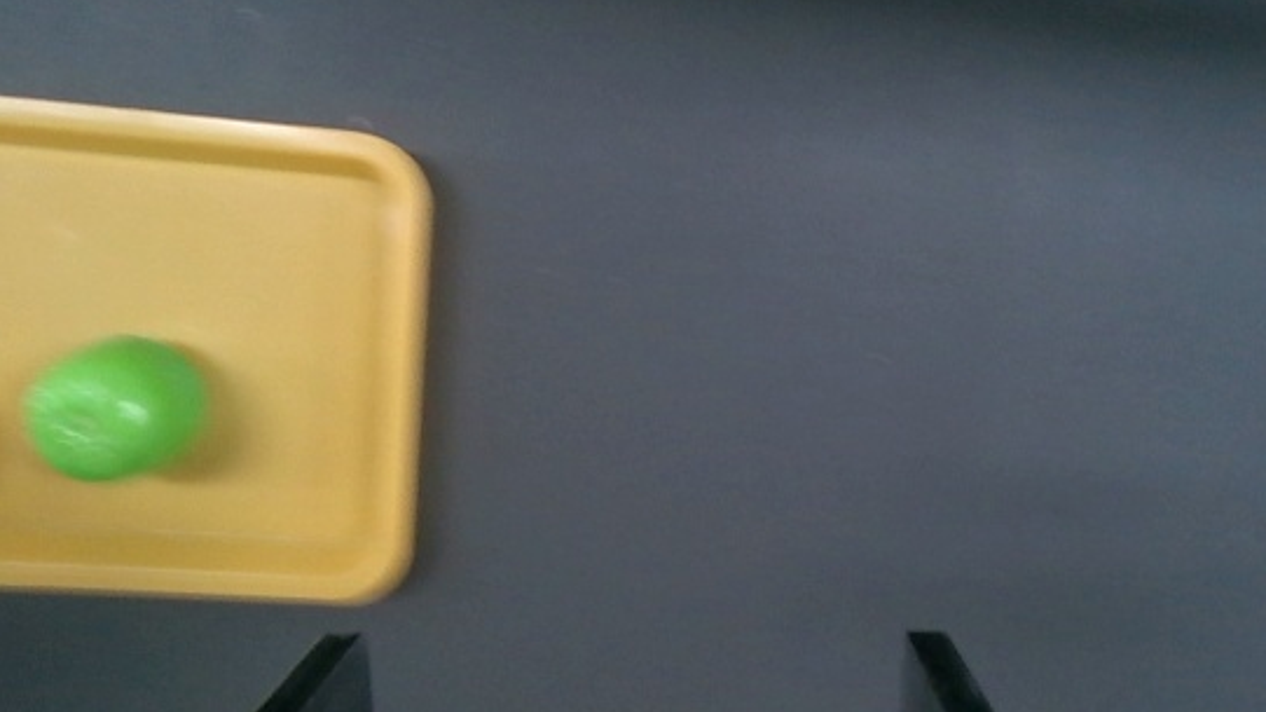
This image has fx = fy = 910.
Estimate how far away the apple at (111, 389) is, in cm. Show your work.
Physical size ~ 7.1 cm
Opposite edges: (100, 343), (133, 475)
Apparent size = sqrt((133 - 100)**2 + (475 - 343)**2) = 136 px
Depth = focal length * physical size / apparent size = 910 * 7.1 / 136 = 47.5 cm
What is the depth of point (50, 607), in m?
0.53
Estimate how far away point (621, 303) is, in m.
0.54
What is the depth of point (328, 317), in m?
0.52
